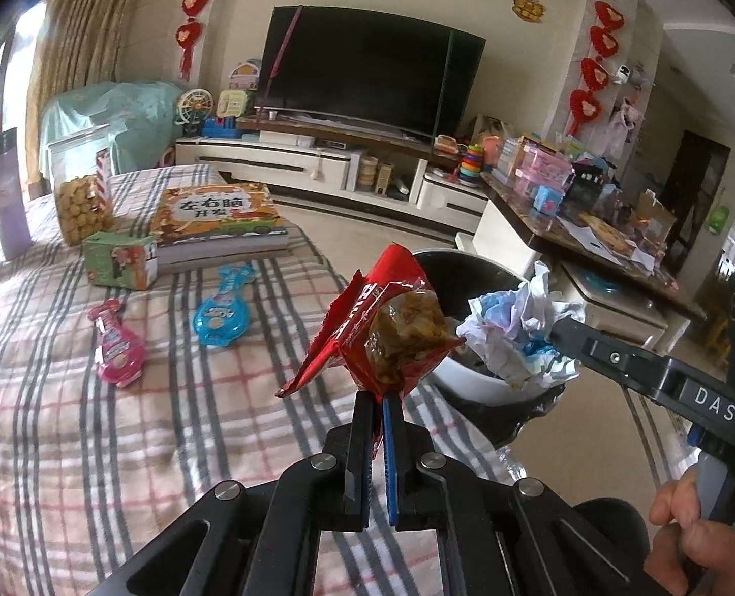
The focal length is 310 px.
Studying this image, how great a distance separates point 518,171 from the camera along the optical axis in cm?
103.3

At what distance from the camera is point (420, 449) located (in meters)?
0.08

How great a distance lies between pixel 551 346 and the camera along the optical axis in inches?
5.41

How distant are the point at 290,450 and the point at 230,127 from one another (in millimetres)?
1926

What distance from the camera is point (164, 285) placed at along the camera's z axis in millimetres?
253

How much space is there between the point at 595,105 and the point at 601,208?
0.81m

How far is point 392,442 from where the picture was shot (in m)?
0.08

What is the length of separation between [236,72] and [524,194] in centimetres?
188.6

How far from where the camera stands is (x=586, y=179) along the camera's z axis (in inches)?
41.74

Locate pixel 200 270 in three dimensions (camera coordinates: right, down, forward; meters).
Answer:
(-0.168, -0.030, 0.282)

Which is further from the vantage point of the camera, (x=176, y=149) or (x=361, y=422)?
(x=176, y=149)

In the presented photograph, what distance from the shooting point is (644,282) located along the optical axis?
2.616 ft

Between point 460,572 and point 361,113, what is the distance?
1837mm

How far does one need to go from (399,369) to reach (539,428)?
3.039 ft

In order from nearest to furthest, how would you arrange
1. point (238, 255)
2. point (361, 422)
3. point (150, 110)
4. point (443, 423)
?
point (361, 422) → point (443, 423) → point (238, 255) → point (150, 110)

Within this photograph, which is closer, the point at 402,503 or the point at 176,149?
the point at 402,503

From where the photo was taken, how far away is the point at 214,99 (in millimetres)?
1576

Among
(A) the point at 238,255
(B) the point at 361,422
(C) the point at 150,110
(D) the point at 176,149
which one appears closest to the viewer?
(B) the point at 361,422

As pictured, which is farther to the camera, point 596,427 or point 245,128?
point 245,128

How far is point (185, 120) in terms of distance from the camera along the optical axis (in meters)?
1.47

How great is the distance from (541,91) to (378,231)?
139.2 cm

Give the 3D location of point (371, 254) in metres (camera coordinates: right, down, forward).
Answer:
(0.019, -0.197, 1.397)

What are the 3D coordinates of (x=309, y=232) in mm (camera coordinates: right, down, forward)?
(-279, -318, 1465)
